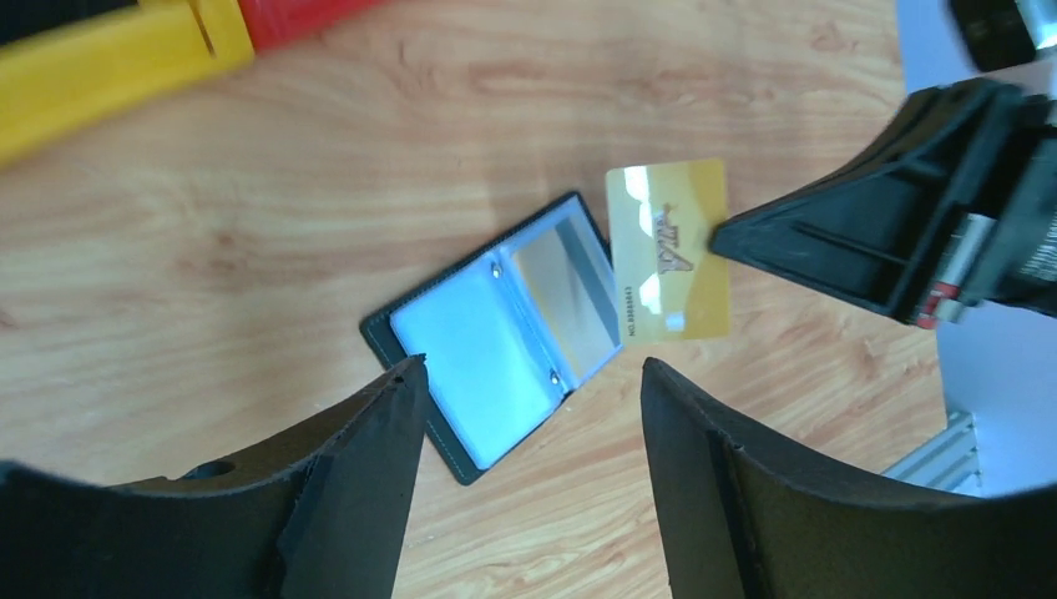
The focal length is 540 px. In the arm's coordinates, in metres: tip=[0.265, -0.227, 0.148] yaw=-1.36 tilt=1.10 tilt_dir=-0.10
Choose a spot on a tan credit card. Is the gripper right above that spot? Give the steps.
Tan credit card: pixel (666, 196)
Spot straight below the gripper: (384, 366)
Gap right in the image ~ 0.091 m
Gap up in the image ~ 0.078 m
Image right, in the arm's axes = (cos(yaw), sin(yaw)) = (cos(-1.36), sin(-1.36)) = (0.209, -0.978)
Image up, in the arm's axes = (-sin(yaw), cos(yaw)) = (0.978, 0.209)
Move = gap right * image right + gap up * image up = 0.091 * (0.209, -0.978) + 0.078 * (0.978, 0.209) = (0.095, -0.073) m
Goal = tip + move = (0.265, -0.227) + (0.095, -0.073) = (0.360, -0.300) m
Length of the move = sqrt(0.095**2 + (-0.073)**2) = 0.120 m
Lined up (within 0.02 m)? 0.120 >= 0.02, so no
